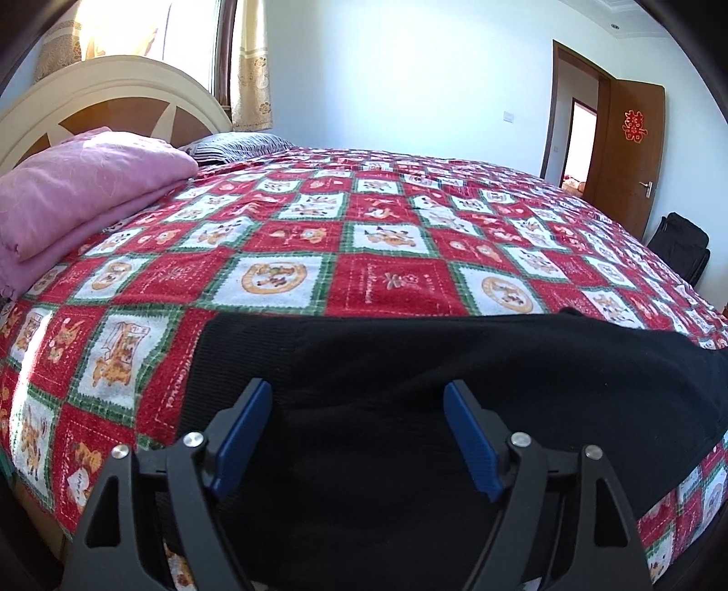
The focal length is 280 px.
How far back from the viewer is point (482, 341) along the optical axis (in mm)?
133

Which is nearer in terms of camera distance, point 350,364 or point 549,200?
point 350,364

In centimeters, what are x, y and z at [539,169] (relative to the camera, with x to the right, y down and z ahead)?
(169.3, -130.0, 190.0)

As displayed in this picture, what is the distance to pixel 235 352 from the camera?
12.5cm

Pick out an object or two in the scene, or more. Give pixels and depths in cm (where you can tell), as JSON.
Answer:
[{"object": "black pants", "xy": [409, 371], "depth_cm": 12.4}, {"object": "pink blanket", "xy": [77, 190]}, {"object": "bed", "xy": [386, 227], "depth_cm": 30.8}]

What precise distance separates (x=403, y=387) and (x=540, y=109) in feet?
9.21

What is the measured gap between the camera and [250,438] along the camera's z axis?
84 millimetres

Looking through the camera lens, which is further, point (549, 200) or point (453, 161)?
point (453, 161)

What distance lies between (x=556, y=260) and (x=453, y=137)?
2136 mm

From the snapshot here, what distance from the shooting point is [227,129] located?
48.75 inches

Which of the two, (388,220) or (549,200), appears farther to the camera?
(549,200)

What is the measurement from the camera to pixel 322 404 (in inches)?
4.49

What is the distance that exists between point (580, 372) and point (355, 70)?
2.41m

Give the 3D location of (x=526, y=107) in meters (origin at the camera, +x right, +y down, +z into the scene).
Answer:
(1.478, -1.759, 1.571)

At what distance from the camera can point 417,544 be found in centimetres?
7.4

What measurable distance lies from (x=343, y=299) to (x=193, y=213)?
321 millimetres

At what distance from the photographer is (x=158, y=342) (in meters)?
0.15

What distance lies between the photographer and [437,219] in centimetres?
36.4
